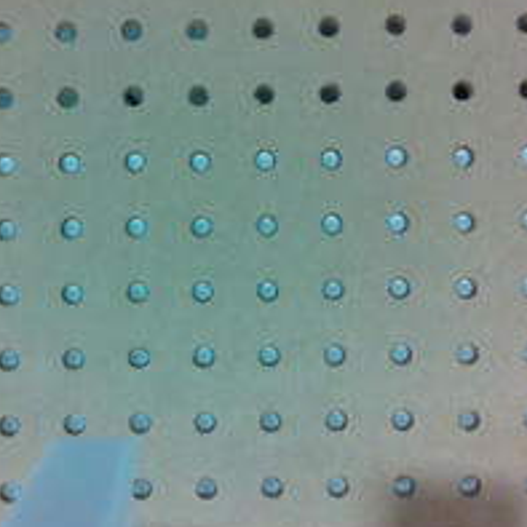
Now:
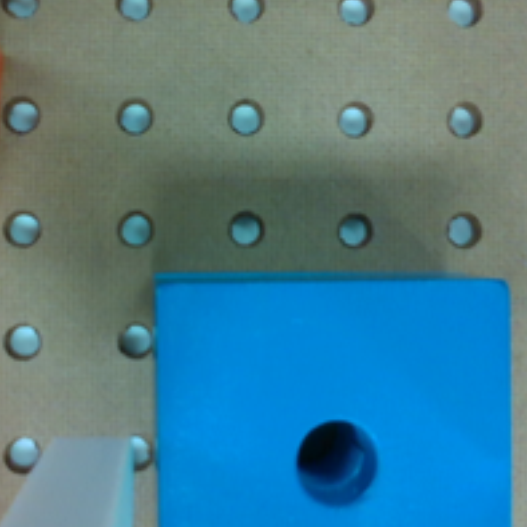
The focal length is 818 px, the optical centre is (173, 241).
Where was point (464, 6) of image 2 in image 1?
out of view
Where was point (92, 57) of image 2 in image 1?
out of view
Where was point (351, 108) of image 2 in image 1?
out of view
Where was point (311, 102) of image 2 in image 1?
out of view
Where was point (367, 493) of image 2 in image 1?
out of view
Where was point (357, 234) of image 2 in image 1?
out of view
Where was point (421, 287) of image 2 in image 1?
out of view
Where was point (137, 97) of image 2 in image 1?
out of view
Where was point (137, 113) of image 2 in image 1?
out of view
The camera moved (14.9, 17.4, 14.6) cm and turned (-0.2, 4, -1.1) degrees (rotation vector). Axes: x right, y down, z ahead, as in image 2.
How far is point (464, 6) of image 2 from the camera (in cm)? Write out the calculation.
Match in image 1: out of view, so can't triangulate
Depth by eye ≈ 19.2 cm
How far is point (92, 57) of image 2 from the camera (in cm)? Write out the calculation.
Match in image 1: out of view, so can't triangulate
Depth by eye ≈ 18.4 cm
